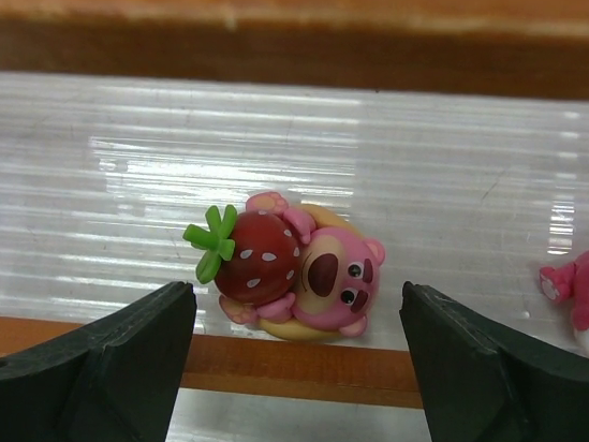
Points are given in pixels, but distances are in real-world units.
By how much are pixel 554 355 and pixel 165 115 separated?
0.18 m

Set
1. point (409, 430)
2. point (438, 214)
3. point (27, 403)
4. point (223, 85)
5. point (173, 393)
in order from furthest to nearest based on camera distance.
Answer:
point (223, 85) → point (438, 214) → point (409, 430) → point (173, 393) → point (27, 403)

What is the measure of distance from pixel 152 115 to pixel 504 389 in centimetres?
18.6

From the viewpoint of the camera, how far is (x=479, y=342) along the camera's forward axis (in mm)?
89

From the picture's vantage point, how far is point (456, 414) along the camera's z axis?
0.327ft

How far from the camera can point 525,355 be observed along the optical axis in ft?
0.26

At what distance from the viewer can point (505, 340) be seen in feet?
0.29

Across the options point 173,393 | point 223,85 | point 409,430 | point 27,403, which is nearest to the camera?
point 27,403

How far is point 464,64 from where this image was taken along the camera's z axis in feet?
0.67

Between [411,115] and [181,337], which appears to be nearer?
[181,337]

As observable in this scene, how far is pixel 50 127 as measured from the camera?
20.5cm

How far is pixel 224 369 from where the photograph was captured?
5.82 inches

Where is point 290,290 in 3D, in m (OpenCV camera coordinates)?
(-0.001, 0.024, 0.145)

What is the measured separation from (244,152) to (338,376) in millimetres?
107

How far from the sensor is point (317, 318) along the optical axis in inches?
5.68

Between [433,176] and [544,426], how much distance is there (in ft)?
0.46

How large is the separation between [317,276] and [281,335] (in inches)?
1.28

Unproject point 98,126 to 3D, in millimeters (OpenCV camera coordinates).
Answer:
(-95, -46, 204)

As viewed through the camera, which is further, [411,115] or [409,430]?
[411,115]

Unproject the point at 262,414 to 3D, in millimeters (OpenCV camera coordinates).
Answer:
(-13, 77, 167)

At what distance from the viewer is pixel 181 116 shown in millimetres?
204

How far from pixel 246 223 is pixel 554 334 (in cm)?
13.7
